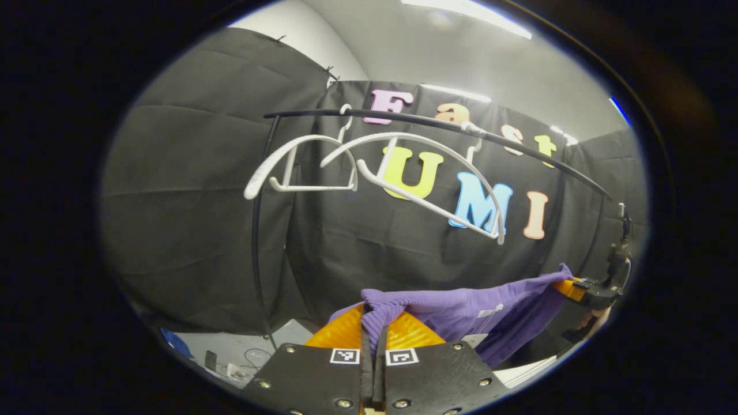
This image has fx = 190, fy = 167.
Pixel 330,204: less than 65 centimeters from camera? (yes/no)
No

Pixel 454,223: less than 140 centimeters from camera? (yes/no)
Yes

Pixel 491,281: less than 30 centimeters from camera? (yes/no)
No

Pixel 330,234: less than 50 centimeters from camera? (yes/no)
No

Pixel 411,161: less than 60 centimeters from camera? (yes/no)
No

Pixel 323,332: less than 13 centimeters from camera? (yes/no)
Yes

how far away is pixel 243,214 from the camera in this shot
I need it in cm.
80.3

